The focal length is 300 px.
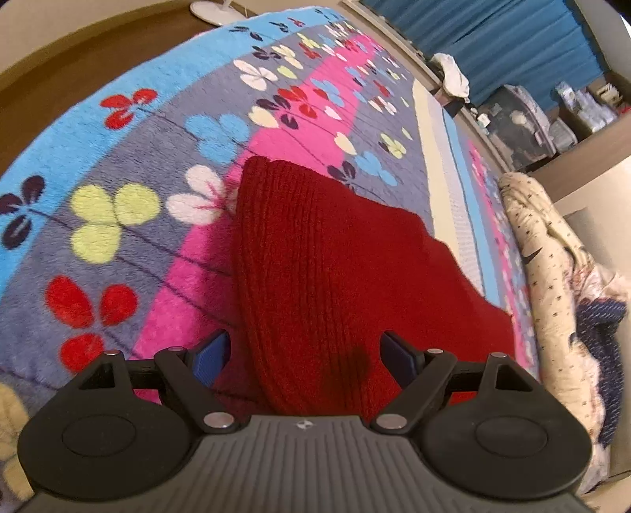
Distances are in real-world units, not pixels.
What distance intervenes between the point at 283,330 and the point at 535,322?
107.5 centimetres

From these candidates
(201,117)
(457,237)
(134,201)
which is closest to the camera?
(134,201)

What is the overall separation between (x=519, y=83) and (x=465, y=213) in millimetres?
2282

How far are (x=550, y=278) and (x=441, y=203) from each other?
28.63 inches

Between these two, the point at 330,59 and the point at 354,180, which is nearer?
the point at 354,180

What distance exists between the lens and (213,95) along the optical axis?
267 mm

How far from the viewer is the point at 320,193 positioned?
9.02 inches

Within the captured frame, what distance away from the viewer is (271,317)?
167mm

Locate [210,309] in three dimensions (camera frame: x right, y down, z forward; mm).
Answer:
(-63, 30, 183)

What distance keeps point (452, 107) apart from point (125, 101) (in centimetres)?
198.3

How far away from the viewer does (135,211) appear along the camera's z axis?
0.174 metres

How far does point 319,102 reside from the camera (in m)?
0.406

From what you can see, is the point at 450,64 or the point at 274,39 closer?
the point at 274,39

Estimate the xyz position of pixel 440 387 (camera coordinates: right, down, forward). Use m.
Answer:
(0.039, 0.037, 0.075)

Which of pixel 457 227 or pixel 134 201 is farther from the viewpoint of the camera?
pixel 457 227

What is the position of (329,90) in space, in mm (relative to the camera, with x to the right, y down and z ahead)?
(40, -303, 452)

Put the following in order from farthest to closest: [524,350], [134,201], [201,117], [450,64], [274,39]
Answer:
1. [450,64]
2. [524,350]
3. [274,39]
4. [201,117]
5. [134,201]

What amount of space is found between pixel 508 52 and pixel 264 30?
242.7 cm

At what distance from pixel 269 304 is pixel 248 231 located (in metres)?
0.049

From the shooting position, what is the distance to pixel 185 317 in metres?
0.170

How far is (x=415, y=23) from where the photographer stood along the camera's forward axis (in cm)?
161.8

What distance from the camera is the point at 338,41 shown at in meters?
0.676

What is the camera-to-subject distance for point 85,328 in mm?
128
